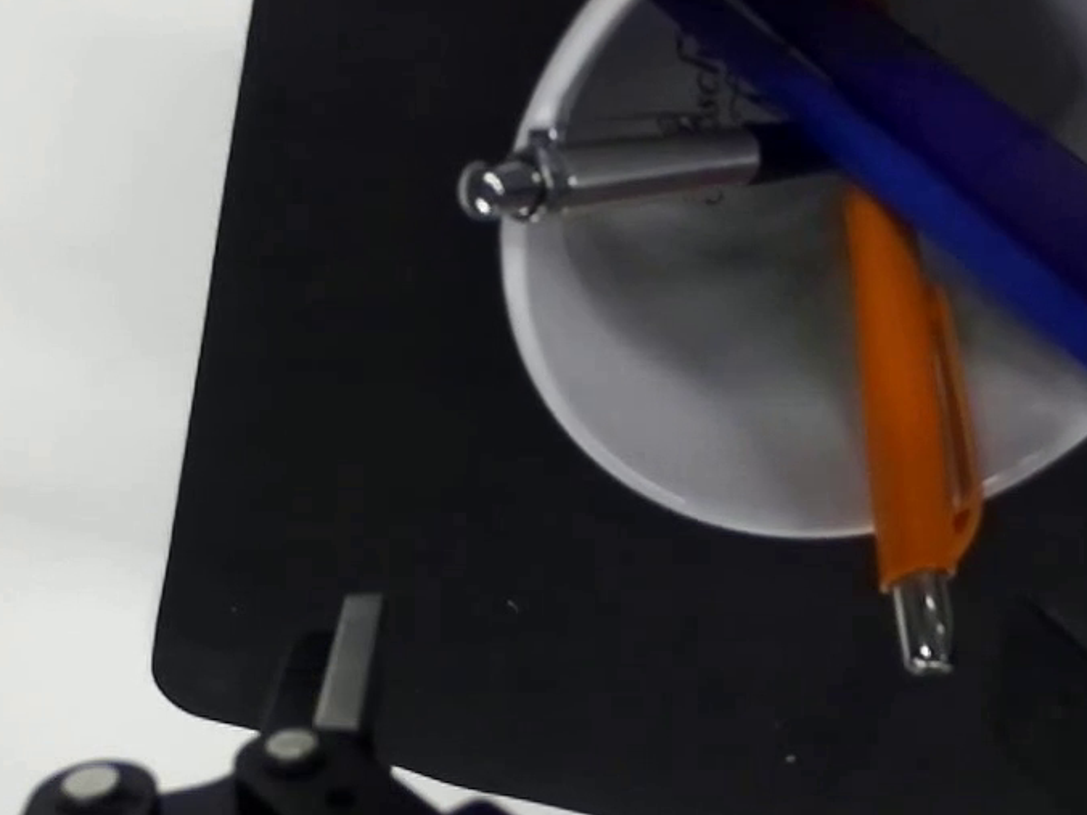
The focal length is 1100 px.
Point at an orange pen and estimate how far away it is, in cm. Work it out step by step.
Position in the image: (910, 368)
Edges: (888, 211), (948, 669)
Span in the image = √((948 − 888)² + (669 − 211)²) = 462 px
True span ≈ 6.6 cm
Distance = focal length × true span / span in the image = 1100 × 6.6 / 462 = 15.7 cm
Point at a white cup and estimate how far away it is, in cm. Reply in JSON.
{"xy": [674, 296], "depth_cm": 20.1}
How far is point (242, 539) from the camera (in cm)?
29.6
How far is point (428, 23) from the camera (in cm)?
21.9
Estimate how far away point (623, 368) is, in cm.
16.9
